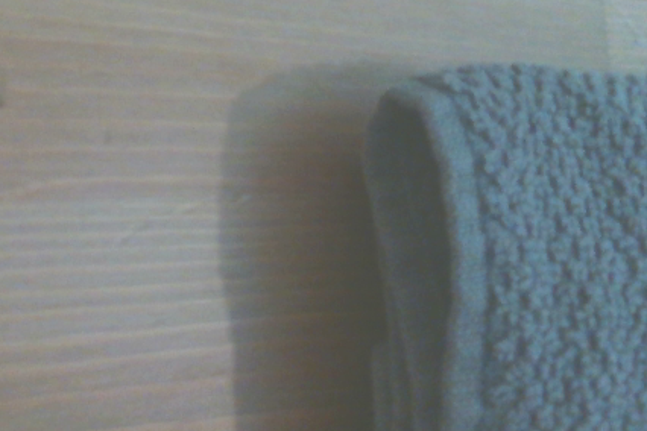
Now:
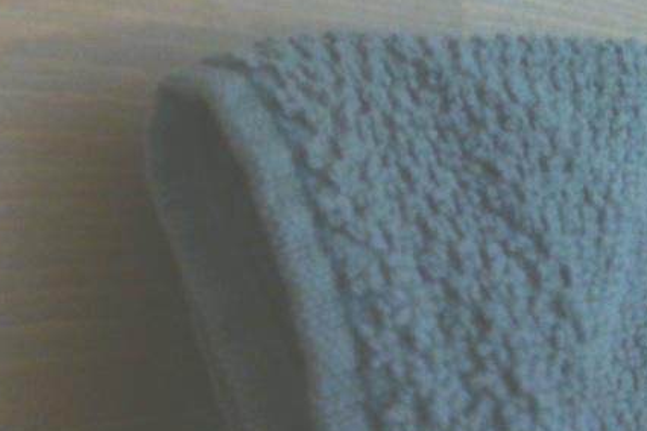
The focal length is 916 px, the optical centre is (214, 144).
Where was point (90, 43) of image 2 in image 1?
[327, 110]
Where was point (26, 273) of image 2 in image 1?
[291, 278]
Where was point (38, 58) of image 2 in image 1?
[294, 124]
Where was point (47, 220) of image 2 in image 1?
[303, 240]
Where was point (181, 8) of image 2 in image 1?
[389, 78]
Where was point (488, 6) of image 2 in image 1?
[631, 52]
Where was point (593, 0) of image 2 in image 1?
out of view
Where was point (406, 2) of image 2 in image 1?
[562, 56]
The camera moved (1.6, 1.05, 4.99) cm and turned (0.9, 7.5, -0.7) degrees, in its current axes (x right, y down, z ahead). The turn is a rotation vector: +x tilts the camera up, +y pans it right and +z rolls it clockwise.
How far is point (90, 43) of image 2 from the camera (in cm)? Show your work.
In image 1: (327, 110)
Lens distortion: small
Corrected for the turn = (327, 110) rotated by (-0.9, -7.5, 0.7) degrees = (207, 125)
Shift in x = 207 − 90 = 117 px
Pixels from centre = 207 − 214 = -7 px
Depth = (focal length × move right − pixels from centre × move ahead) ÷ shift = (916 × 1.6 − (-7) × 4.99) ÷ 117 = (1465.6 − (-34.93)) ÷ 117 = 1500.53 ÷ 117 = 12.8 cm
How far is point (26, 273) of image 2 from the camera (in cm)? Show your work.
In image 1: (291, 278)
Lens distortion: small
Corrected for the turn = (291, 278) rotated by (-0.9, -7.5, 0.7) degrees = (169, 293)
Shift in x = 169 − 26 = 143 px
Pixels from centre = 169 − 214 = -45 px
Depth = (focal length × move right − pixels from centre × move ahead) ÷ shift = (916 × 1.6 − (-45) × 4.99) ÷ 143 = (1465.6 − (-224.55)) ÷ 143 = 1690.15 ÷ 143 = 11.8 cm
